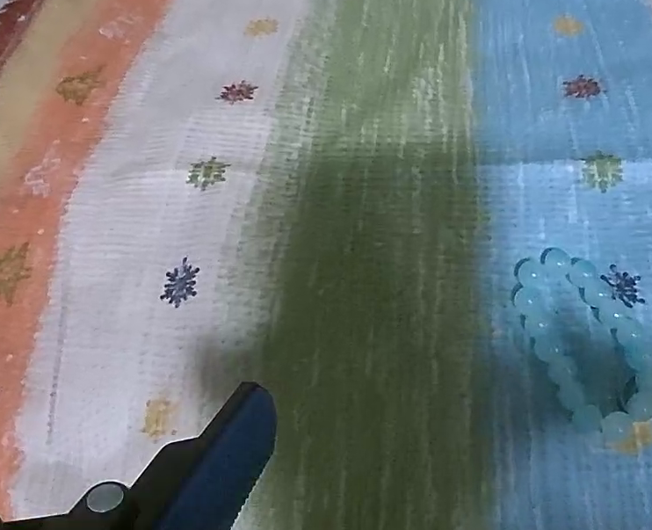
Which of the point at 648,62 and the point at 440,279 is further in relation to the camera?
the point at 648,62

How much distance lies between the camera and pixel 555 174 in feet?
0.74

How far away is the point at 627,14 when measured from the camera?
10.40 inches

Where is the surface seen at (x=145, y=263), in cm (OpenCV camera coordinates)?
(-8.8, 0.0, 25.2)

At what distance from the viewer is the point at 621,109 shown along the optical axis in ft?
0.77

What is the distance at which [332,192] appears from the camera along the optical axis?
0.815 feet

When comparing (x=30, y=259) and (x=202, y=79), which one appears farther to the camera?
(x=202, y=79)

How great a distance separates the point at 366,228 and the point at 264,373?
7.6cm

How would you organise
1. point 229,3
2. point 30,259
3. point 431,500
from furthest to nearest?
1. point 229,3
2. point 30,259
3. point 431,500

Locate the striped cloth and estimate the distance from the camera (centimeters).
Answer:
(388,102), 26.8 centimeters

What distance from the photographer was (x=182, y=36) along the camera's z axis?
0.34 m

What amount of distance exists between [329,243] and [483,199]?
7.1 centimetres

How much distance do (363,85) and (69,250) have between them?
18.1 cm

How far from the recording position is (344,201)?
24.5 centimetres

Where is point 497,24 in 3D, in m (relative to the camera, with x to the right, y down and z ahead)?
(0.094, -0.141, 0.281)

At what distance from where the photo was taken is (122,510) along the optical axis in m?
0.08

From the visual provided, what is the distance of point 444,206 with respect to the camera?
0.23 metres

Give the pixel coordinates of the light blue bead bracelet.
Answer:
(586,348)

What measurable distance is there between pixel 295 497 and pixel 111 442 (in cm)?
8.8
